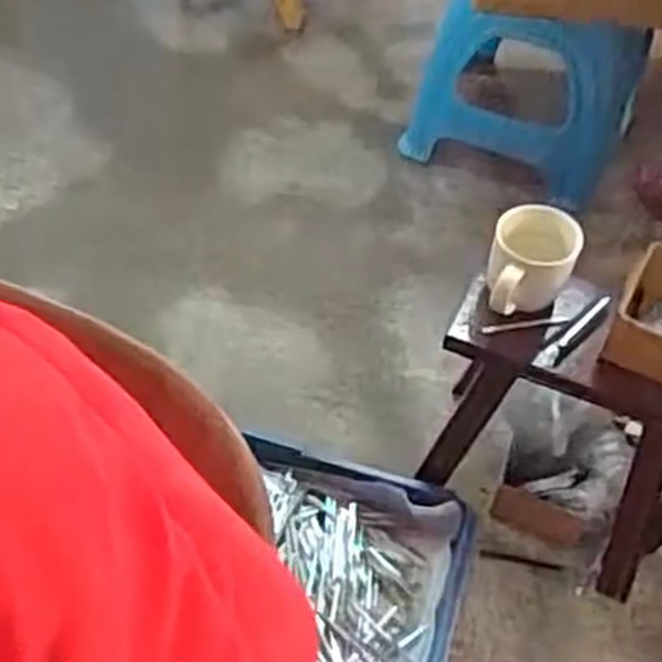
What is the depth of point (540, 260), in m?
0.903
